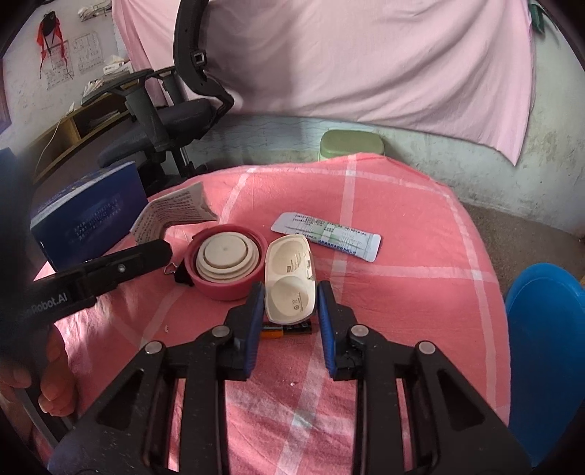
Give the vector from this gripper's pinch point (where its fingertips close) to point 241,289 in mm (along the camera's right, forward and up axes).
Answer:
(-29, 2, 2)

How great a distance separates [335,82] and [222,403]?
3.007 ft

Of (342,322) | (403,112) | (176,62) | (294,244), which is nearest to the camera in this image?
(342,322)

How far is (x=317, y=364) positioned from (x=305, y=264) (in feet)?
0.181

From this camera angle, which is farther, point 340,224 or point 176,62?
point 176,62

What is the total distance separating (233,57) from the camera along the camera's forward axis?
0.707 metres

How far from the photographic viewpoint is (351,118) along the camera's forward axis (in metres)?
0.793

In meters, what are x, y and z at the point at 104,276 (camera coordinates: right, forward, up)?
(-0.100, 0.090, -0.023)

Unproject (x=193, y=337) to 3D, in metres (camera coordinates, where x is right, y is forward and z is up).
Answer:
(-0.057, 0.115, -0.062)

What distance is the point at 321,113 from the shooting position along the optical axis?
0.814 m

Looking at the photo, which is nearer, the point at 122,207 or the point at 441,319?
the point at 441,319

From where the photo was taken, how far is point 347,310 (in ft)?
0.308

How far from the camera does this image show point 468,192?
0.832 meters

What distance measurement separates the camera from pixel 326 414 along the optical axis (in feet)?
0.255

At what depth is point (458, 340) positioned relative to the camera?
3.54 inches

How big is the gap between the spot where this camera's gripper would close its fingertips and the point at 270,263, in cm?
2.2

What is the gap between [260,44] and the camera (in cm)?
64.8

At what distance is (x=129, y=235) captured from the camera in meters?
0.204

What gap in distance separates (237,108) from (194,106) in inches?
10.53

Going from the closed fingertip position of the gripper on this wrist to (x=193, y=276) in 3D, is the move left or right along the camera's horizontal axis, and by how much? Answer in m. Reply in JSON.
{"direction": "left", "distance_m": 0.060}

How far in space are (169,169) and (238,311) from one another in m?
1.606

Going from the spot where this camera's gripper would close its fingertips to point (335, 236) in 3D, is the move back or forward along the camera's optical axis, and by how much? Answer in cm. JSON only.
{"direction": "forward", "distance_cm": 3.1}

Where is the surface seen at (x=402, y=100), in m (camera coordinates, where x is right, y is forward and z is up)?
(0.427, 0.651, 0.496)

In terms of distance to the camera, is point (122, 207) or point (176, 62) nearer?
point (122, 207)

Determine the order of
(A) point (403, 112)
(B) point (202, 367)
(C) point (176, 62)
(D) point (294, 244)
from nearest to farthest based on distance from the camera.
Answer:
(B) point (202, 367) < (D) point (294, 244) < (C) point (176, 62) < (A) point (403, 112)

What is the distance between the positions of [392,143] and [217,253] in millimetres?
938

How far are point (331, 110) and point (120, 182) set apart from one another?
32.28 inches
